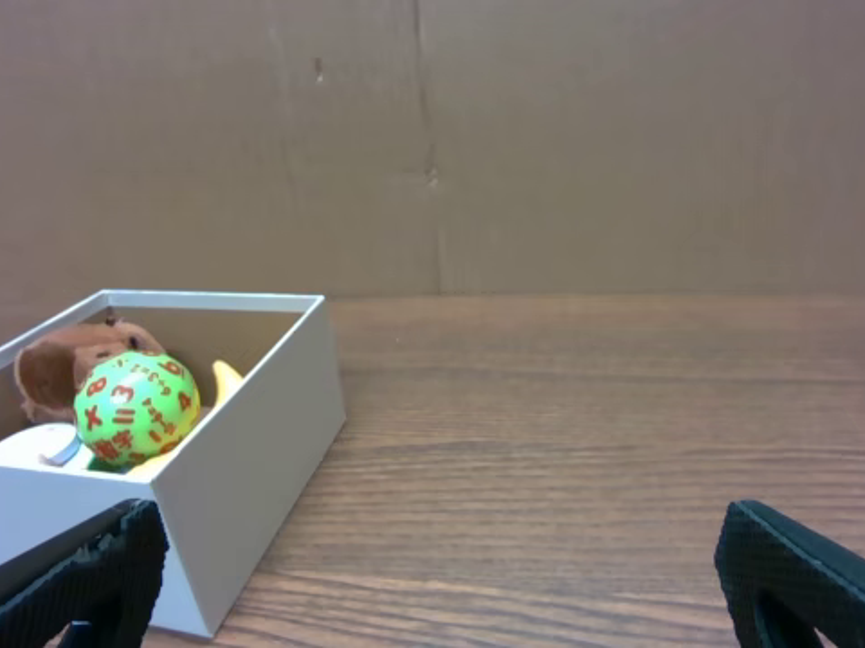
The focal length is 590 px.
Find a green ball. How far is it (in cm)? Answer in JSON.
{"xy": [136, 404], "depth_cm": 31.2}
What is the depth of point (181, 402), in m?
0.329
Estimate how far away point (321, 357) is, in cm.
39.5
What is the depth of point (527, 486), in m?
0.365
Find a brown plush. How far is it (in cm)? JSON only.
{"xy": [54, 362], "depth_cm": 35.3}
